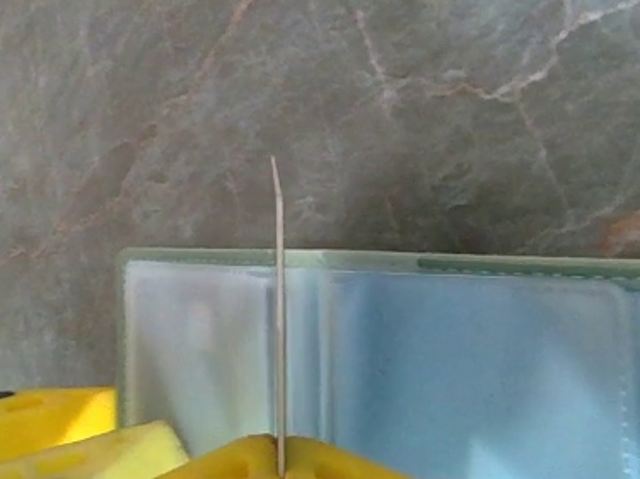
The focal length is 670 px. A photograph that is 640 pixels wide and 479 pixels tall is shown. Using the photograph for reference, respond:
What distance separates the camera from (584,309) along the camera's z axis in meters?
0.095

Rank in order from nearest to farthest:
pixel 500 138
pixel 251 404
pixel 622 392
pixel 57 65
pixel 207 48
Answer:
pixel 622 392, pixel 500 138, pixel 251 404, pixel 207 48, pixel 57 65

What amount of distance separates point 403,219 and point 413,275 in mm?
12

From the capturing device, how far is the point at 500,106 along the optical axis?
11.2 cm

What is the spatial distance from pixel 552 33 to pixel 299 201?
6.3 cm

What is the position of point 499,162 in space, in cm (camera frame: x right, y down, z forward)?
(3.0, -1.3, 11.3)

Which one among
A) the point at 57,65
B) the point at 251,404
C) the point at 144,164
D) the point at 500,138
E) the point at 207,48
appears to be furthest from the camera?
the point at 57,65

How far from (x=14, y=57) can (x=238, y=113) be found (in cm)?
15.2

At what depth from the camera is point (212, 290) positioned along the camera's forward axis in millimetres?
151

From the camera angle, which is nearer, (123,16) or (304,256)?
(304,256)

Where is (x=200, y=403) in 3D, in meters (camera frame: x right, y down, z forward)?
(-0.028, 0.038, 0.155)

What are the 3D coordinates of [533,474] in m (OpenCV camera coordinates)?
(0.031, 0.034, 0.100)

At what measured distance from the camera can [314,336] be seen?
0.133 meters

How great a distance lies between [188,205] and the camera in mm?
177

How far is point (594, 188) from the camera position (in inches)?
4.00

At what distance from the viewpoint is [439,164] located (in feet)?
0.397

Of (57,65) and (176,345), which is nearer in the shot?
(176,345)

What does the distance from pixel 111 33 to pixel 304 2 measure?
88mm

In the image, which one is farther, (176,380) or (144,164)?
(144,164)

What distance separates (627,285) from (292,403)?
6.9 centimetres

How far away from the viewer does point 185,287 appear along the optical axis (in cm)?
15.8

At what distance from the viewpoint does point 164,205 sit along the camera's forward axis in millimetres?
185
